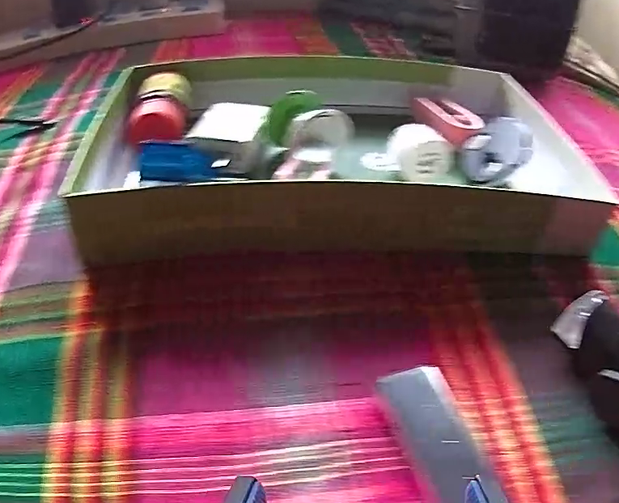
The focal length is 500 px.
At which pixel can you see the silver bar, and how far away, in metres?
[436,450], 0.133 metres

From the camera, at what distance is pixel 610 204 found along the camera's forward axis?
204 mm

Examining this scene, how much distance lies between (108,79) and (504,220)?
1.056ft

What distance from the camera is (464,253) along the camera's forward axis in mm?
217

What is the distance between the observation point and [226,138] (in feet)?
0.781

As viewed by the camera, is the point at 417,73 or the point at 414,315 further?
the point at 417,73

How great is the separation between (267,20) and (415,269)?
1.385 ft

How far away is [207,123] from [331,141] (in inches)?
2.53

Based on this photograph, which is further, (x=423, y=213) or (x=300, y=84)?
(x=300, y=84)

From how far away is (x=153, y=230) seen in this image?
189mm

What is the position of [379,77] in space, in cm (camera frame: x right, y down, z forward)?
(4.2, -11.4, 30.7)

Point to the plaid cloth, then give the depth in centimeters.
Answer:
(283, 393), 15.6 centimeters

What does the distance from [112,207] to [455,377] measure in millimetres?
141

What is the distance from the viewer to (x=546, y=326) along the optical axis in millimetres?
187

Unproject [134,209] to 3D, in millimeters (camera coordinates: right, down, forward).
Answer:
(-66, -18, 182)

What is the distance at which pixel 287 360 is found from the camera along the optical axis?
166mm

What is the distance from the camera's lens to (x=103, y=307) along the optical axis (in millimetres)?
180

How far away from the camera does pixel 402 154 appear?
0.794ft

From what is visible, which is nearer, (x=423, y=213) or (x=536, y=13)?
(x=423, y=213)
